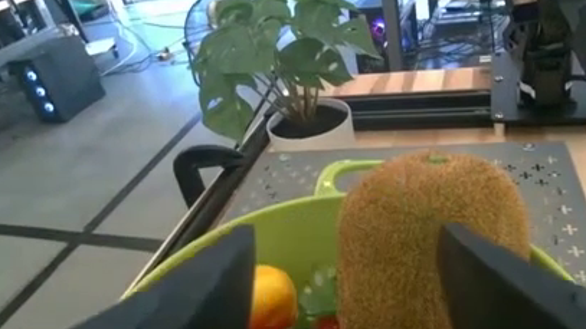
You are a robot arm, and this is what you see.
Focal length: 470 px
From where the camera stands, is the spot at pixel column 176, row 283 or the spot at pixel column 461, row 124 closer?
spot at pixel column 176, row 283

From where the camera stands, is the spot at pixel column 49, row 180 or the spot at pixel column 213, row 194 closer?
spot at pixel column 213, row 194

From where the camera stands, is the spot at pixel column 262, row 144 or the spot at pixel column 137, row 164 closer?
spot at pixel column 262, row 144

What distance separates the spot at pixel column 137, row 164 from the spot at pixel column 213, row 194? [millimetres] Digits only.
2182

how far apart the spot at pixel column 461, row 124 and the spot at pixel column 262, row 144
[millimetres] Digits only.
252

